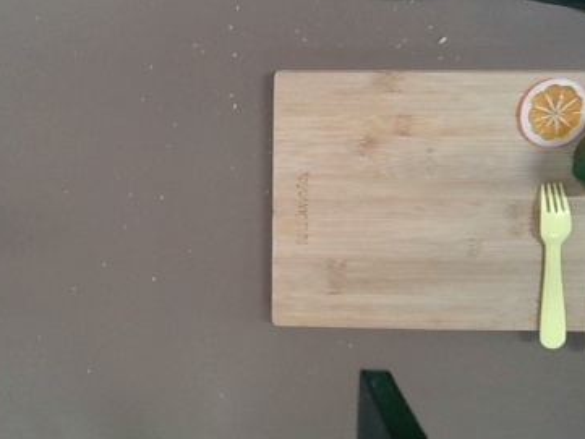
> Calculate the gripper-frame translation, excluding approach, that aligns the gripper with the wooden cutting board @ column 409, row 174. Use centimetres. Use a full sentence.
In the plane normal to the approach direction, the tool must move to align with the wooden cutting board by 17.7 centimeters to the right and 0.1 centimeters up.
> How far forward is the wooden cutting board, measured from the fingertips along where the gripper points, in centimetres? Use a full sentence.
In the pointing direction, the distance still to close between the jaws and the wooden cutting board is 37.9 centimeters.
